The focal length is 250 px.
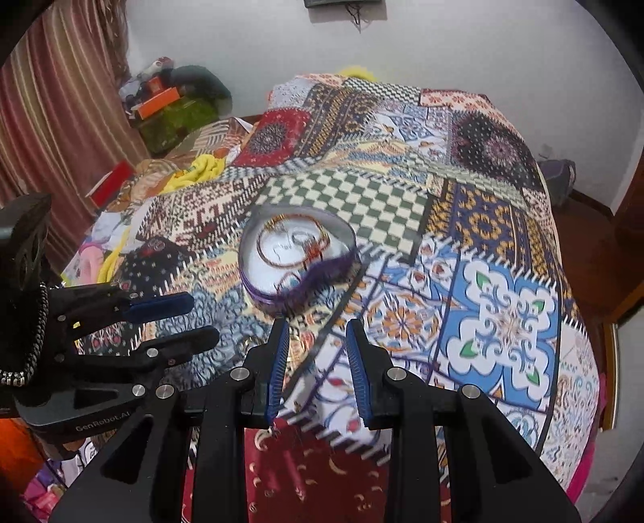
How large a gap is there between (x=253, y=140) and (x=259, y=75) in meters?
1.113

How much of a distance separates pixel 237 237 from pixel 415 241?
0.199 meters

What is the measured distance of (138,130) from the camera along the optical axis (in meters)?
1.285

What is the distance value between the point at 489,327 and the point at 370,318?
10.5 cm

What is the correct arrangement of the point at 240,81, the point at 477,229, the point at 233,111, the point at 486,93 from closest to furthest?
the point at 477,229, the point at 486,93, the point at 240,81, the point at 233,111

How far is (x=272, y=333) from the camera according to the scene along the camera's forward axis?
0.106 m

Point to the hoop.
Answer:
(247, 344)

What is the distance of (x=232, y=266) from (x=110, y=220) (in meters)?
0.795

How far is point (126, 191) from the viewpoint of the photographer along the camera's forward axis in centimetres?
75.1

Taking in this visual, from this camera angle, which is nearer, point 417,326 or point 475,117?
point 417,326

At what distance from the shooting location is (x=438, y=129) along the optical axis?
0.508 meters

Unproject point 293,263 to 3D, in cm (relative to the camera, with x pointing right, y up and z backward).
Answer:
(-1.7, 0.2, -20.5)

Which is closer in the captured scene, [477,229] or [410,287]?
[410,287]

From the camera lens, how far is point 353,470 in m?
0.106

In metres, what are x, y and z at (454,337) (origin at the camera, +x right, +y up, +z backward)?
(0.108, -0.055, -0.164)

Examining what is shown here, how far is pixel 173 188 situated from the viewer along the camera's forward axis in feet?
1.804

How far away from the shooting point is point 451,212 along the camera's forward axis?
250 mm

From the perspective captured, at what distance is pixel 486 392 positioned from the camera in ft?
0.444
